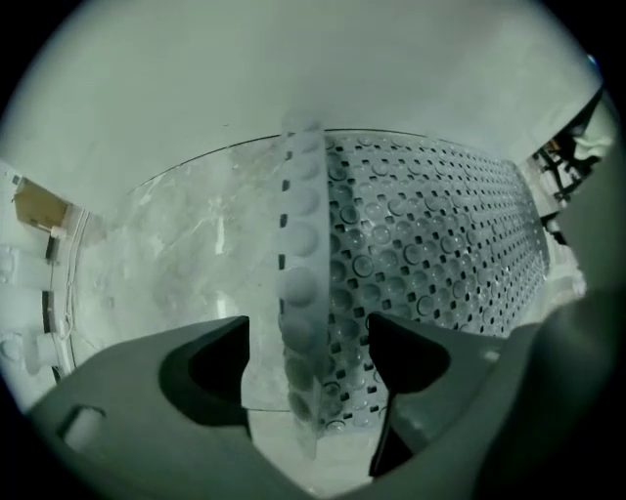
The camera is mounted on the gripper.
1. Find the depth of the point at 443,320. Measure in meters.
0.116 meters
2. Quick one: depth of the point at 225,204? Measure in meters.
0.152 meters
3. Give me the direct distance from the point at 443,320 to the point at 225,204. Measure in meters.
0.272 meters
